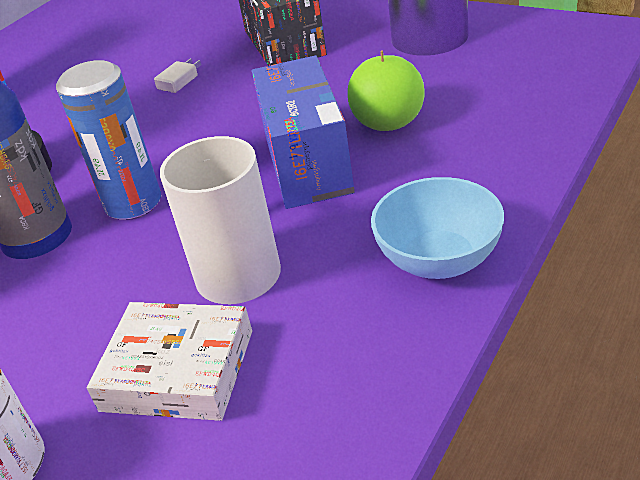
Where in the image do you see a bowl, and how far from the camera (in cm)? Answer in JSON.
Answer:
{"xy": [438, 226], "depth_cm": 64.3}

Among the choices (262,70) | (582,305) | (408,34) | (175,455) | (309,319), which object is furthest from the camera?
(582,305)

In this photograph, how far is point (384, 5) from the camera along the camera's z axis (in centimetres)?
98.5

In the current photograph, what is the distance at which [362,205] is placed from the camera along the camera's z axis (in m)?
0.688

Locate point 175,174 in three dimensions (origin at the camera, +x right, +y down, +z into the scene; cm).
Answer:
(-10.7, -4.8, 59.6)

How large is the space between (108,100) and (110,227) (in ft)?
0.406

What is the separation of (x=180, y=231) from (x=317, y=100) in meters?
0.178

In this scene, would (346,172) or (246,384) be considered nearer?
(246,384)

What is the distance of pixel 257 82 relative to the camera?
72.3 centimetres

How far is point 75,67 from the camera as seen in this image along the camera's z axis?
0.663m

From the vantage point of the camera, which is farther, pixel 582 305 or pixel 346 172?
pixel 582 305

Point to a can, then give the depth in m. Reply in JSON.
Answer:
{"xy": [109, 138], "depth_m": 0.661}

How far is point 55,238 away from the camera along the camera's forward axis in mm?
698

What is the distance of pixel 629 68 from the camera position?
79.6 cm

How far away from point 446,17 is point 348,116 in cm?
16.0

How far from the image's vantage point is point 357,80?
2.423 ft

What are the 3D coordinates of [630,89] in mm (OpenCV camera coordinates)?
(309, -150, 802)

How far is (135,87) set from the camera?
0.911 meters

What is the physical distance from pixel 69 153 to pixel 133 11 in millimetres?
338
